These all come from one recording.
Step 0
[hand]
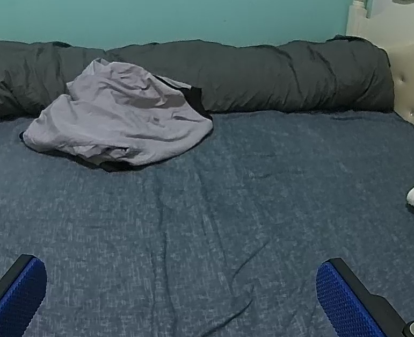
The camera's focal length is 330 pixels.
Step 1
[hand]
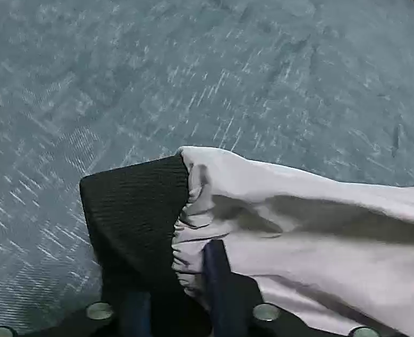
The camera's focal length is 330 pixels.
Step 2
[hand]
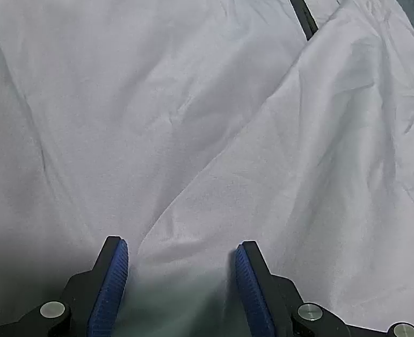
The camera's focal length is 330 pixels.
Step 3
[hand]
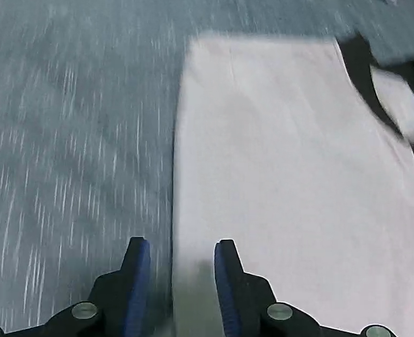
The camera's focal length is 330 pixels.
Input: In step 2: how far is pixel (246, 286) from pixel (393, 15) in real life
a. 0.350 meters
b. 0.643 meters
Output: a.
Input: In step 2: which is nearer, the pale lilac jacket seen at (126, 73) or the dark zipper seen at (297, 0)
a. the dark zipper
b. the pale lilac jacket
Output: b.
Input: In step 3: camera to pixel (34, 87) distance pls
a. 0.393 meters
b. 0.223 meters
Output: b.
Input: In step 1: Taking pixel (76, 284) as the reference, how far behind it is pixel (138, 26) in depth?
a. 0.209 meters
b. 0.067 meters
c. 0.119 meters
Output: c.
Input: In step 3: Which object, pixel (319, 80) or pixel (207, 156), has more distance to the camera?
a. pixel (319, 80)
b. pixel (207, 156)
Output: a.
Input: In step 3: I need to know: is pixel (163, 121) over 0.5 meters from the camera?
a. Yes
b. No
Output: b.
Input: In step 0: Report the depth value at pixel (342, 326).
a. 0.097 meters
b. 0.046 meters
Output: a.
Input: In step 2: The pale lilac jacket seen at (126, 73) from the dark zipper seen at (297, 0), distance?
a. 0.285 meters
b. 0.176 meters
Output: b.
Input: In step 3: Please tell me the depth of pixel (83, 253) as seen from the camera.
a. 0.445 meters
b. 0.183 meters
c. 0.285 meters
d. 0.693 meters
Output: b.
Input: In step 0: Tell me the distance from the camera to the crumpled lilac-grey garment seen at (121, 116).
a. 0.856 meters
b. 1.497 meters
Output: a.
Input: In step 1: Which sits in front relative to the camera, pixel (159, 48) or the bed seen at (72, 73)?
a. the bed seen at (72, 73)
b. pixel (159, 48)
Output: a.
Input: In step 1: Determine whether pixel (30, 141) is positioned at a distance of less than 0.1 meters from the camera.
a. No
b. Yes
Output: a.
